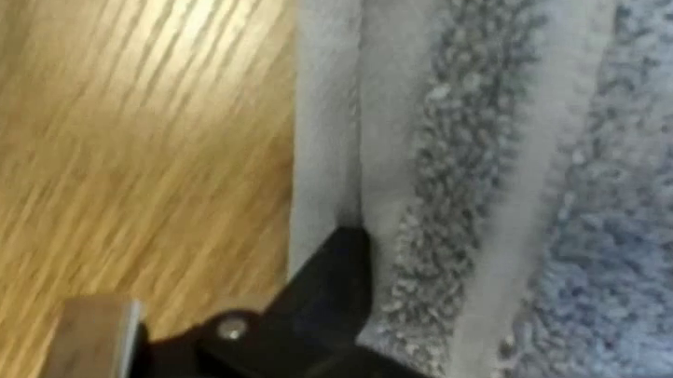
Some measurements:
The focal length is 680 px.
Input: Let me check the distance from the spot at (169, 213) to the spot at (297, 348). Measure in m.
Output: 0.081 meters
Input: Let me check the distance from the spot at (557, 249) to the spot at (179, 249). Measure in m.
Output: 0.093 meters
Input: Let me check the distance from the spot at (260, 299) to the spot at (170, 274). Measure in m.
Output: 0.071 meters
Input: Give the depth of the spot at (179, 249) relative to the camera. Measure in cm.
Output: 17.7 centimeters
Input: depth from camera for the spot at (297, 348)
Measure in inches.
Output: 4.0 inches
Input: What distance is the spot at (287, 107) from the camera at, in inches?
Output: 6.1 inches
